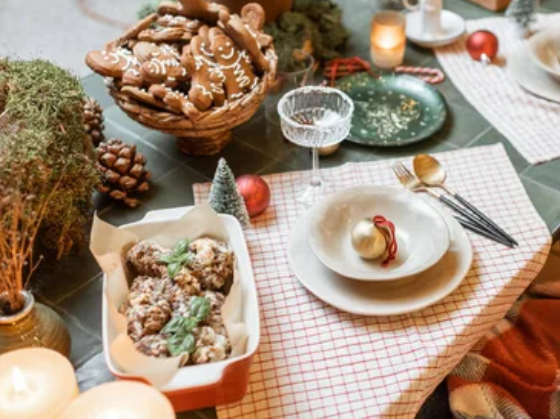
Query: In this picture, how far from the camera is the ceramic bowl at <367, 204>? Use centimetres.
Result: 177.6 centimetres
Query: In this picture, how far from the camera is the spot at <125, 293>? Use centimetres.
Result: 160.3 centimetres
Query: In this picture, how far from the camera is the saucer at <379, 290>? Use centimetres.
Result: 168.2 centimetres
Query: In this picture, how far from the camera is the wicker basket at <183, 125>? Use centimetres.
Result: 181.9 centimetres
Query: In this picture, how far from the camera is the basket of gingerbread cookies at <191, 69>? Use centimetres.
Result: 184.0 centimetres
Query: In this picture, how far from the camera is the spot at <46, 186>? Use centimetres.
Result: 165.4 centimetres
